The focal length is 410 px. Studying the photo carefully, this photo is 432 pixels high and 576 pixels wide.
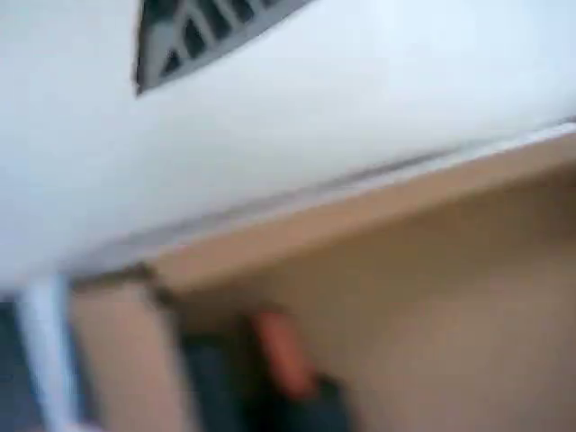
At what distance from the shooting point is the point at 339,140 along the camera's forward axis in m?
0.115

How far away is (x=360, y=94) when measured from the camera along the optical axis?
0.117 m

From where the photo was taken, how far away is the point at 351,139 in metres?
0.116

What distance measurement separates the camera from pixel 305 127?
11.0 cm

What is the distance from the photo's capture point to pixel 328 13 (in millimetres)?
111
